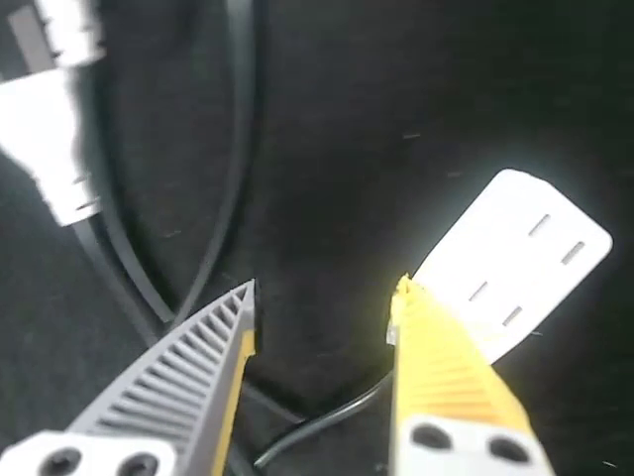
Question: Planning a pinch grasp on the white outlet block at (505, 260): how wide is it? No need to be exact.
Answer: Around 4 cm across.

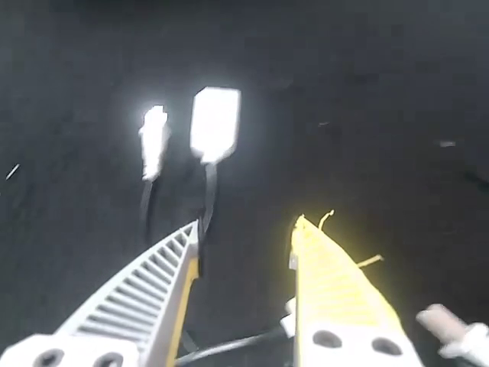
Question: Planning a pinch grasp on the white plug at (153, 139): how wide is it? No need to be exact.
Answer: Around 2 cm across.

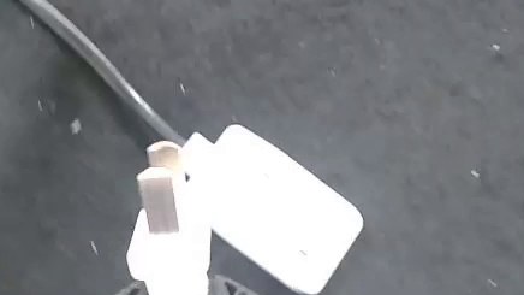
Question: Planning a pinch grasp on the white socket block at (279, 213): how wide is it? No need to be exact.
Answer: Around 3 cm across.

